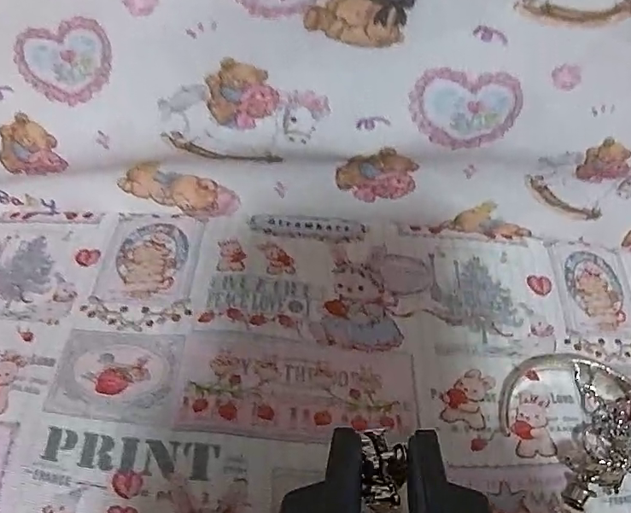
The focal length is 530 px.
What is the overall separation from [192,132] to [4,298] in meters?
0.09

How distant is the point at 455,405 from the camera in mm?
156

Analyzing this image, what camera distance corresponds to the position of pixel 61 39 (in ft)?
0.47

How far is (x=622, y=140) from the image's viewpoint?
164mm

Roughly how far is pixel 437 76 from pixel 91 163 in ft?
0.41

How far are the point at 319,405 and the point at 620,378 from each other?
11.0cm

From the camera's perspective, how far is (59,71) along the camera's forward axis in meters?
0.15

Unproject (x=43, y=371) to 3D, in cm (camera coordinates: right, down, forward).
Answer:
(-9.0, 3.5, 15.2)

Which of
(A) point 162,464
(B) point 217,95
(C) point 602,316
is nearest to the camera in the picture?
(A) point 162,464

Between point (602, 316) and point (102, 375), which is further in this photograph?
point (602, 316)

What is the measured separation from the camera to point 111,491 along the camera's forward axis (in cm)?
12.7

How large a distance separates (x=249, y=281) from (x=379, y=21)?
0.10 metres

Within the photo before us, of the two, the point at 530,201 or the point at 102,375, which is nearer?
the point at 102,375

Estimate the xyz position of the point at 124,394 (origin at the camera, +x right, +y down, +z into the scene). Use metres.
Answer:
(-0.059, 0.041, 0.148)

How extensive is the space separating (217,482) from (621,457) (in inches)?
5.10

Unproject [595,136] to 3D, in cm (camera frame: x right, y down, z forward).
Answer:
(9.8, -4.5, 16.4)

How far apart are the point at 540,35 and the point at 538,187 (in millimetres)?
67

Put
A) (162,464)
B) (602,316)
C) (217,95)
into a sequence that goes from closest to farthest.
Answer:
(162,464), (217,95), (602,316)

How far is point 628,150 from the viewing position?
167 mm

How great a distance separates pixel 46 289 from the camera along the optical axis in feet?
0.58

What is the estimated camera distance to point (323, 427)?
14.6cm

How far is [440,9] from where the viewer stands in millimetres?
137

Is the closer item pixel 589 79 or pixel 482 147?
pixel 589 79
